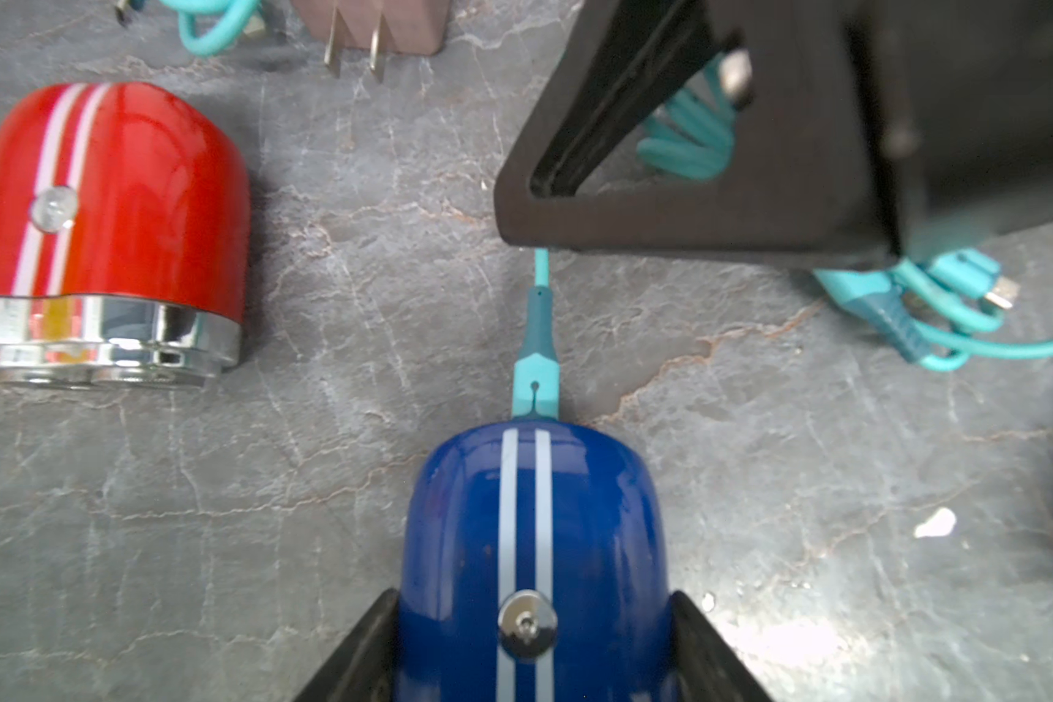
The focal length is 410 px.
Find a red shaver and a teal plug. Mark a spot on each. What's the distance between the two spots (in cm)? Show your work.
Red shaver: at (102, 215), depth ≈ 9.0 cm
Teal plug: at (534, 381), depth ≈ 9.9 cm
Difference across the image ≈ 10.1 cm
Depth difference = 9.9 − 9.0 = 0.9 cm
Straight-line distance = √(difference across the image² + depth difference²) = √(10.1² + 0.9²) = 10.1 cm
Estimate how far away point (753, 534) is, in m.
0.111
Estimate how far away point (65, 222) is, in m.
0.090
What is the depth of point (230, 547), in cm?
11.3
